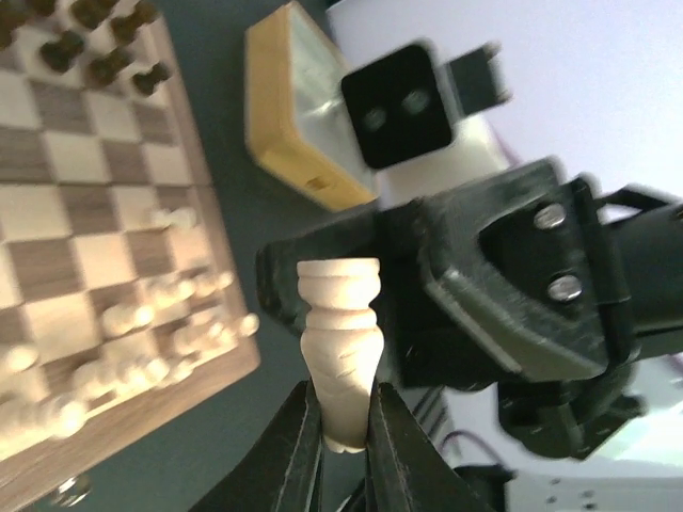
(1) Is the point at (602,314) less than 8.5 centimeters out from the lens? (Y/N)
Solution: N
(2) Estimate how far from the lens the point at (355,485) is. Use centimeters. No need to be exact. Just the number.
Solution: 44
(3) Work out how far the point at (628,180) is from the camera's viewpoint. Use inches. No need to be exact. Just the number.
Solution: 23
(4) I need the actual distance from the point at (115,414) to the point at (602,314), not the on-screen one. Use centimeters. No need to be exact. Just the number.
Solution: 23
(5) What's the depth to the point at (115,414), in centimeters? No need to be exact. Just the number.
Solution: 22
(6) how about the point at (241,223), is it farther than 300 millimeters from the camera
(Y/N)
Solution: Y
